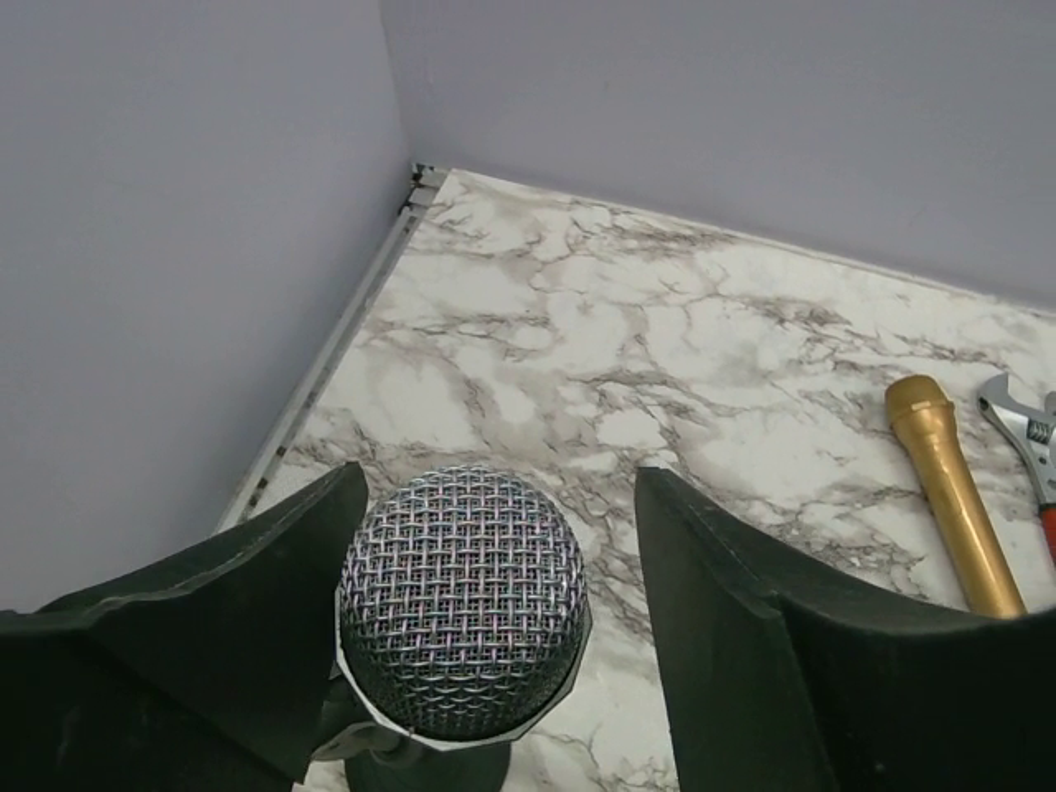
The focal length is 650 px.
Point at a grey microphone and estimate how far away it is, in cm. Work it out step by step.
Position in the image: (464, 611)
Edges: (337, 629), (589, 629)
Size in the image = 589 - 337 = 252 px
True size ≈ 4.7 cm
Distance = focal length × true size / size in the image = 650 × 4.7 / 252 = 12.1 cm
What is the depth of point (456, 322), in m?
0.605
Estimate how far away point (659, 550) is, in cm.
12.6
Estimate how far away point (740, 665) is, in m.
0.080
